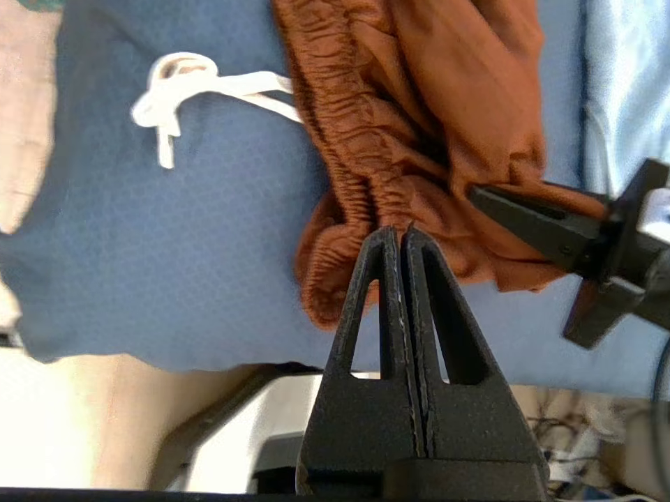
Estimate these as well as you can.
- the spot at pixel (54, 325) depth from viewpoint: 32.5 centimeters
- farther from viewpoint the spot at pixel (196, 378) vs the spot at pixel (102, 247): the spot at pixel (196, 378)
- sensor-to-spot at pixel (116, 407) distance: 81.4 centimeters
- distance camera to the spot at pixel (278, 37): 32.0 centimeters
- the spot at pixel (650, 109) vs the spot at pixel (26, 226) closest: the spot at pixel (26, 226)
